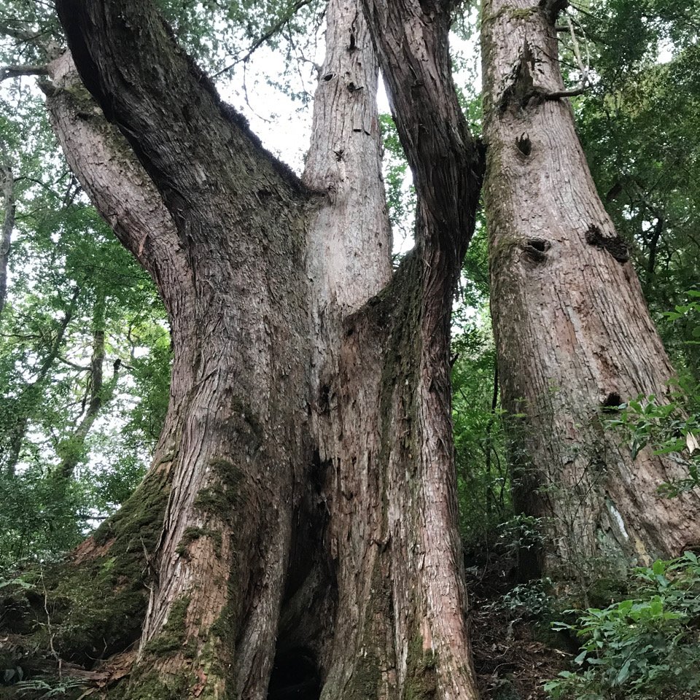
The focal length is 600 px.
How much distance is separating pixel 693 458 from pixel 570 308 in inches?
79.5

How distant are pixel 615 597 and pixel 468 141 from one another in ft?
7.49

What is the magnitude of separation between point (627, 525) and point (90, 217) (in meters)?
9.38

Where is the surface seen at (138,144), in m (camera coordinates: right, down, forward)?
(-1.26, -1.22, 3.53)

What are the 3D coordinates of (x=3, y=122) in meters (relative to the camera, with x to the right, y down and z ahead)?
(-5.78, -3.80, 9.93)

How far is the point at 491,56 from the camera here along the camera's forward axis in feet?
20.3

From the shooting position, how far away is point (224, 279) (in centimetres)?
370

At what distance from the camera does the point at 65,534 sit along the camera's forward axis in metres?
5.45

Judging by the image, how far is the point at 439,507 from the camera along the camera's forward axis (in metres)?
2.83

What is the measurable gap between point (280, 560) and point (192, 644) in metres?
0.73

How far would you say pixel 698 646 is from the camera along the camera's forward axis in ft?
6.07

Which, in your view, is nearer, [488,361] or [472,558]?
[472,558]

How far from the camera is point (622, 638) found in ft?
6.27

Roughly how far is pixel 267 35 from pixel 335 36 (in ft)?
6.25

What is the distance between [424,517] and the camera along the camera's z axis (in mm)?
2812

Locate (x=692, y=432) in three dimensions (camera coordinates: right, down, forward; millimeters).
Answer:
(1117, 268, 1943)

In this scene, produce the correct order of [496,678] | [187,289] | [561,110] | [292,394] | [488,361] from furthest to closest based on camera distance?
1. [488,361]
2. [561,110]
3. [187,289]
4. [292,394]
5. [496,678]

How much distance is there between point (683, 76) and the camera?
7457 millimetres

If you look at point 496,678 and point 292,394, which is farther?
point 292,394

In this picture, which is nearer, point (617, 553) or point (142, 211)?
point (617, 553)

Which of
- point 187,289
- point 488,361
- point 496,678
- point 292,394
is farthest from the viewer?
point 488,361

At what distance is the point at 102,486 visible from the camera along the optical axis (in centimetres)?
732

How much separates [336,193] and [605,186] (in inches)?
151
